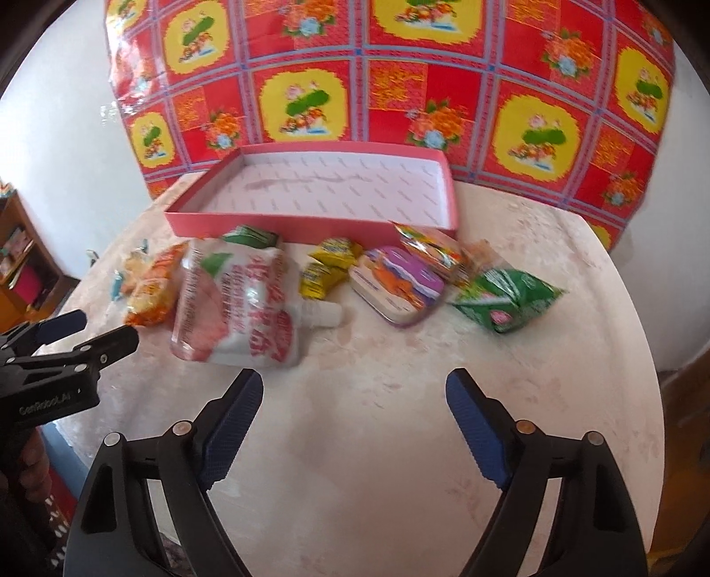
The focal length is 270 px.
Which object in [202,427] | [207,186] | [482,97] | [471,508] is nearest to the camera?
[202,427]

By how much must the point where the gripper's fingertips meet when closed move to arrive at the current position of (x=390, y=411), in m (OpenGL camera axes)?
(0.018, -0.025, -0.010)

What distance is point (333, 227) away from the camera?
0.20 meters

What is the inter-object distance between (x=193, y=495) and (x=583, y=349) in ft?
0.79

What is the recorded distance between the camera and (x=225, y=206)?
0.27 meters

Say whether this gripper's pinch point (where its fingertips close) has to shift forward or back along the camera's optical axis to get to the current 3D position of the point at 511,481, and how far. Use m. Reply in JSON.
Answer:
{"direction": "back", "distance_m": 0.083}

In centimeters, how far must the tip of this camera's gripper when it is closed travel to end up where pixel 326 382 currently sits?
3.0

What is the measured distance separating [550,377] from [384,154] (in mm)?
304

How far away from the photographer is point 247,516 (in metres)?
0.10

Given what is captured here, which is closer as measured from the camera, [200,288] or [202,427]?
[202,427]

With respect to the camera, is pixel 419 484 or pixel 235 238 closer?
pixel 419 484

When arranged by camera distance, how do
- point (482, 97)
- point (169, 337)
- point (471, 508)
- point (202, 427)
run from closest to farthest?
point (202, 427) → point (471, 508) → point (169, 337) → point (482, 97)

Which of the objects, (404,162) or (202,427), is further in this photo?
(404,162)

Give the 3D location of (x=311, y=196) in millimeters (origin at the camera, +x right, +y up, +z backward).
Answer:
(-47, 109, -276)

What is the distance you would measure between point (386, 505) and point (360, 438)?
0.04 m

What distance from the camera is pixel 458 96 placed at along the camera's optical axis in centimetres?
23.3

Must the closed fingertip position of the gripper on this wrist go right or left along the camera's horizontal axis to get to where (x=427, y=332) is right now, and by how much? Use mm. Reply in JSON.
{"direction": "right", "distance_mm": 45}

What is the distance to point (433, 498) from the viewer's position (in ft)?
0.35

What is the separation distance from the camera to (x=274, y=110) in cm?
28.4

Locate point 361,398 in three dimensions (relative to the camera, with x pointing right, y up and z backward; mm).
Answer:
(3, -56, -144)

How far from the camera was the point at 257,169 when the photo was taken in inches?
13.11

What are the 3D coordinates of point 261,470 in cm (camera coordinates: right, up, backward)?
(-5.0, -9.1, -11.7)

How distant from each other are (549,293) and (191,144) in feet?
1.62

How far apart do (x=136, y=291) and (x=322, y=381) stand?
0.17 meters

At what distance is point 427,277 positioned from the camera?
179 millimetres

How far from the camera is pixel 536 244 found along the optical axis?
0.23 metres

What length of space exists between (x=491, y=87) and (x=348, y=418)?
347mm
